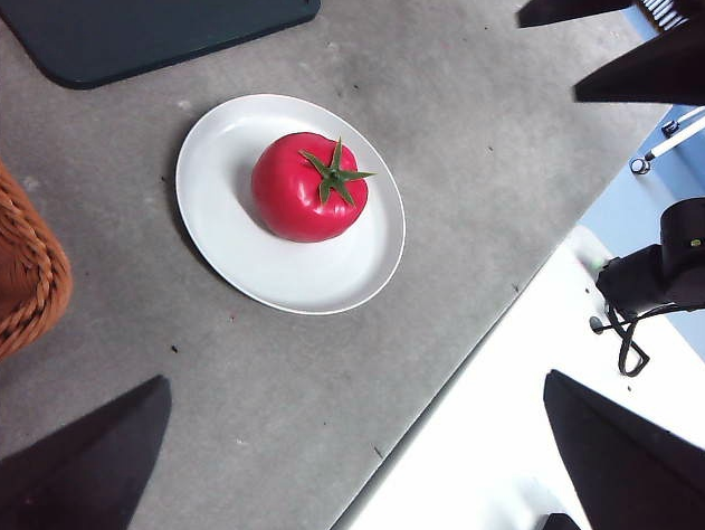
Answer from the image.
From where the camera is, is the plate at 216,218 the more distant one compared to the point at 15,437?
yes
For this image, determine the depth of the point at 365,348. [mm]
392
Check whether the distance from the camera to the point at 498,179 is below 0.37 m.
no
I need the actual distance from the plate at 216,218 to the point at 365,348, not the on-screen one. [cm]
14.8
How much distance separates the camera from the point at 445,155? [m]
0.515
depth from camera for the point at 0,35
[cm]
34.4
